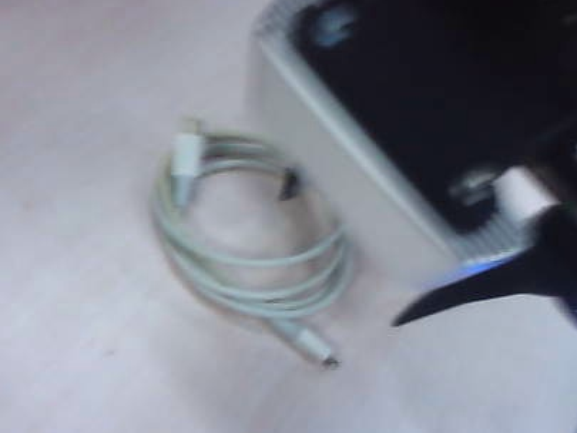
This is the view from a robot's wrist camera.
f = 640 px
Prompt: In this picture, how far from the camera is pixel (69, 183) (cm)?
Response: 25.6 centimeters

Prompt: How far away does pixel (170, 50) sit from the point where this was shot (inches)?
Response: 11.7 inches

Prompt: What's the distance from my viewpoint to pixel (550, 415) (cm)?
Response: 28.0 centimeters

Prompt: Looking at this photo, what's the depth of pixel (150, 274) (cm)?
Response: 25.1 centimeters

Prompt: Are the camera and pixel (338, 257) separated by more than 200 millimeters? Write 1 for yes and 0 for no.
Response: 1

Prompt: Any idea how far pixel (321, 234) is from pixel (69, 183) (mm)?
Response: 101 millimeters

